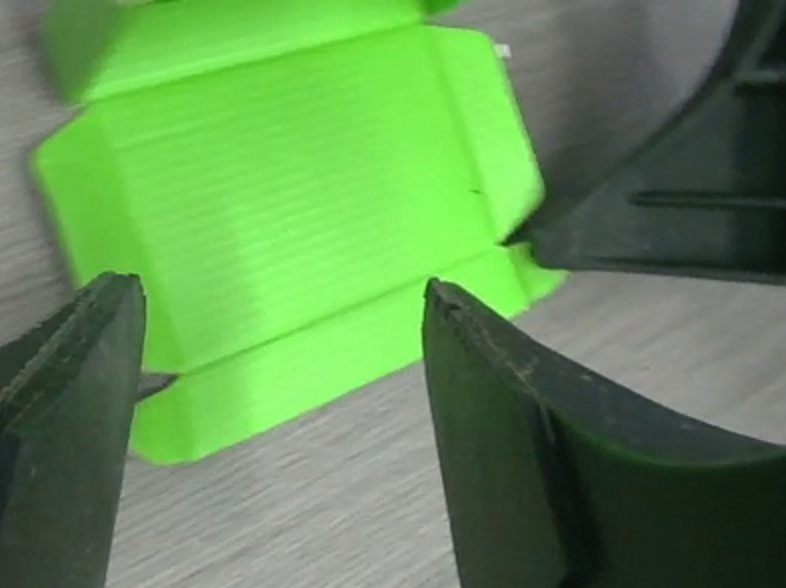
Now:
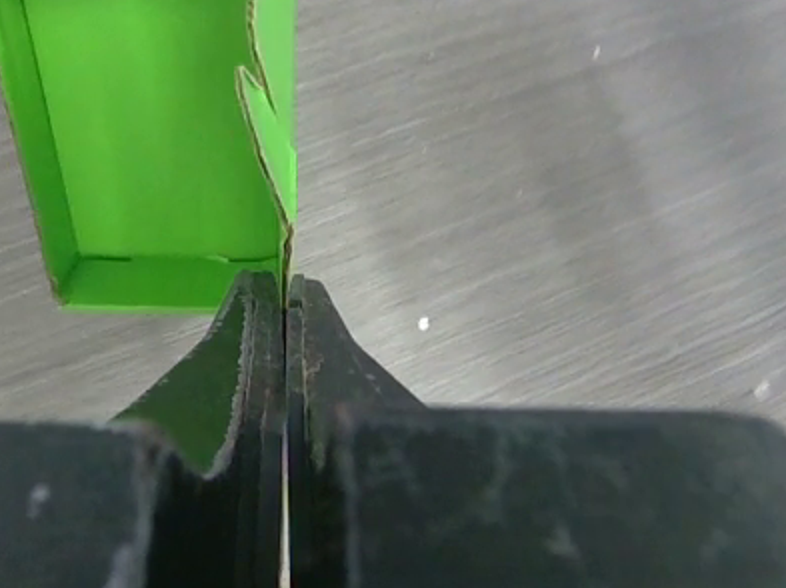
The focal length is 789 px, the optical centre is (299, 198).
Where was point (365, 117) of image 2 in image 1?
out of view
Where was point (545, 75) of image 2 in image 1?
out of view
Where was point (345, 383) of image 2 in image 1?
on the gripper
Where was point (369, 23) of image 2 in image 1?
out of view
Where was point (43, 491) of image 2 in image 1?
on the gripper
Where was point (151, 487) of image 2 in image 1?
on the gripper
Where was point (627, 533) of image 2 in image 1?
on the gripper
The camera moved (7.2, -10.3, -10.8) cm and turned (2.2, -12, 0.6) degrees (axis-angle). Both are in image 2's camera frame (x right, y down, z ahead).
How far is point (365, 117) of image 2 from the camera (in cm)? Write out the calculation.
In image 1: out of view, so can't triangulate
Depth by eye ≈ 37.9 cm
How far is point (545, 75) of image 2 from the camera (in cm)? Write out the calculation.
In image 1: out of view, so can't triangulate
Depth by eye ≈ 40.2 cm
